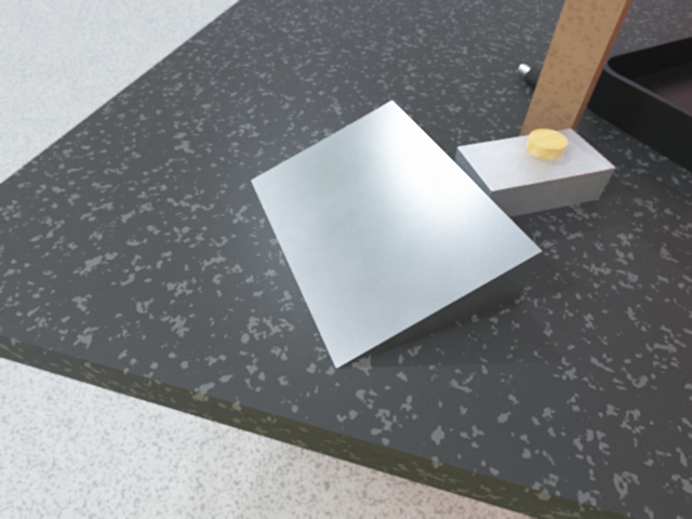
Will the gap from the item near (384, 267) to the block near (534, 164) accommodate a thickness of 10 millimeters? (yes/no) Yes
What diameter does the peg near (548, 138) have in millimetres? 23
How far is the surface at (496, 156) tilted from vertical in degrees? 90
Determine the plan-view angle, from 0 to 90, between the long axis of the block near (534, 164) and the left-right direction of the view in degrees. 15
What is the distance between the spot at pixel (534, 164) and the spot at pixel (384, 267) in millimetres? 123
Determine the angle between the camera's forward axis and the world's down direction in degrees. 42
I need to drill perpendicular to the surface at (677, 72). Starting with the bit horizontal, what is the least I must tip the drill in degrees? 89
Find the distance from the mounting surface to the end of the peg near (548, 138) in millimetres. 7
